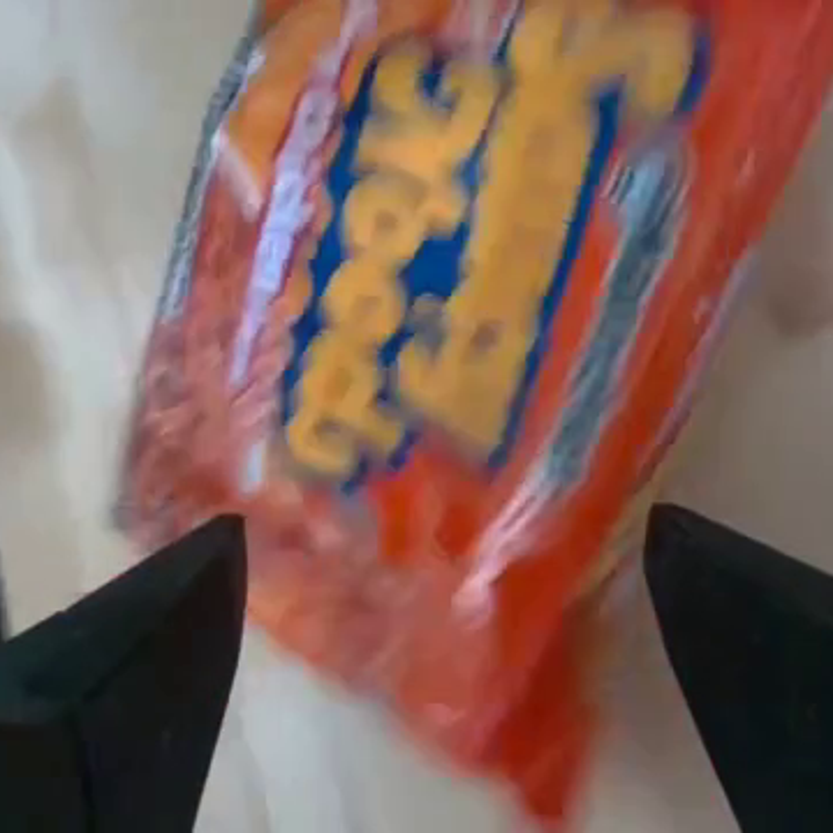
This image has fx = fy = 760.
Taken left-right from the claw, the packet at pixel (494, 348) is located 7 mm right.
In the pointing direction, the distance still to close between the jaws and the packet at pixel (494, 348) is 13 mm.
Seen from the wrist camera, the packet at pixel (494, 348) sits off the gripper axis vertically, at 25 mm up.
